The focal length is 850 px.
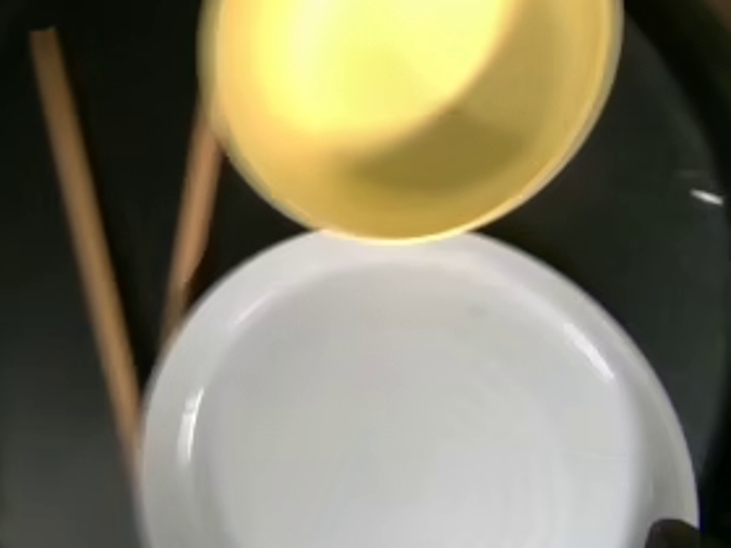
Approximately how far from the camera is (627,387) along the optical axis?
275mm

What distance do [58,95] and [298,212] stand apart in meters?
0.135

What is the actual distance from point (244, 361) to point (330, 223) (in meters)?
0.081

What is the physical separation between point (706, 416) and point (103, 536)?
229 mm

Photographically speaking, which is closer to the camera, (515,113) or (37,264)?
(515,113)

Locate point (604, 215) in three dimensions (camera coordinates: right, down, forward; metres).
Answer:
(0.075, -0.019, 0.282)

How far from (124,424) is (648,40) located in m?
0.230

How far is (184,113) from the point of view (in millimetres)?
317

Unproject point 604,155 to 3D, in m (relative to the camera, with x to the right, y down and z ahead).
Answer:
(0.075, -0.038, 0.280)

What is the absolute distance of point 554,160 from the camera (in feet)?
0.783

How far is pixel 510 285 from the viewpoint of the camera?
0.283 meters

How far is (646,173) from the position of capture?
278mm

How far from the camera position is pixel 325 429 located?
30.9cm

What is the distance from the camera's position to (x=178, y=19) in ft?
1.033

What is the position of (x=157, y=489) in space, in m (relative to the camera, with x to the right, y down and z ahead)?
(-0.078, 0.080, 0.312)

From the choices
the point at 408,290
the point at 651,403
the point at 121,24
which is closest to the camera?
the point at 651,403

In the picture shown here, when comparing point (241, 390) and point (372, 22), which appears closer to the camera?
point (372, 22)

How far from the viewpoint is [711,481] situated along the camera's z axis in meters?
0.277

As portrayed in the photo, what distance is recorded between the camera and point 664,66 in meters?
0.273

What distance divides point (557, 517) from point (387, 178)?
0.125 m

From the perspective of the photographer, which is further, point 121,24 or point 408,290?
point 121,24

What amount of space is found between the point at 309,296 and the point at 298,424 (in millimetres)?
48

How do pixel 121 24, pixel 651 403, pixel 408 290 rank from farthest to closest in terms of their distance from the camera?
pixel 121 24 → pixel 408 290 → pixel 651 403
